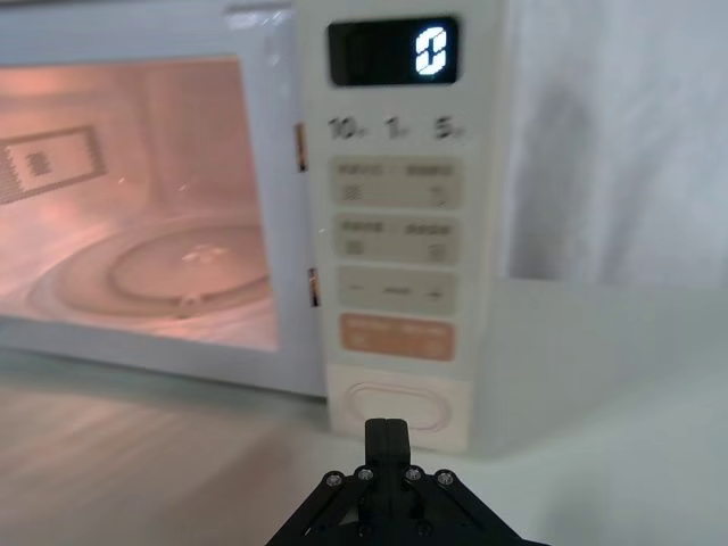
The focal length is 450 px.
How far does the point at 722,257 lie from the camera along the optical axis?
19.51 inches

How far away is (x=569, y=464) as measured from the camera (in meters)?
0.263

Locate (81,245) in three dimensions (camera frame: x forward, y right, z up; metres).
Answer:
(0.457, -0.290, 0.031)

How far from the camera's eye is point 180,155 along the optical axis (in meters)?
0.556

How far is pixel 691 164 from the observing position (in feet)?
1.526

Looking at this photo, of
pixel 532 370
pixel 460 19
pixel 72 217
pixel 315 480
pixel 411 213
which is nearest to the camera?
pixel 460 19

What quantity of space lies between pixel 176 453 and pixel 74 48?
0.228 m

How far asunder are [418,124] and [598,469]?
0.223m

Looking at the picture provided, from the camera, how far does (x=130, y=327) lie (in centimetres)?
32.4

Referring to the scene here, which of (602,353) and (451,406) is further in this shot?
(602,353)

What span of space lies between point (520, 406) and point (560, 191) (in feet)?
0.982

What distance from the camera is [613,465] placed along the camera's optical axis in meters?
0.261

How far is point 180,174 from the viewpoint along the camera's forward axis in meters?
0.566

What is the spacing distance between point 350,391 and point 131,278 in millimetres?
254

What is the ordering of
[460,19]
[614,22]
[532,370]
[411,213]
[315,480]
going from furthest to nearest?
[614,22], [532,370], [315,480], [411,213], [460,19]

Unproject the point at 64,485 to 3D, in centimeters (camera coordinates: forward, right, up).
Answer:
(25.8, -17.4, -12.2)

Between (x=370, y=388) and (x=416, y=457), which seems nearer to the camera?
(x=370, y=388)

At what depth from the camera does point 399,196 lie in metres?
0.197

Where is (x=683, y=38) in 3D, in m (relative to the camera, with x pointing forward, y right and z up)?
(0.423, 0.304, 0.226)

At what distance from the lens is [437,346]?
0.225 metres

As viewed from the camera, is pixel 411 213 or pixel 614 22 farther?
pixel 614 22

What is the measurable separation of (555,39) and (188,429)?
484 mm

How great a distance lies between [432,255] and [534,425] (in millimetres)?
159
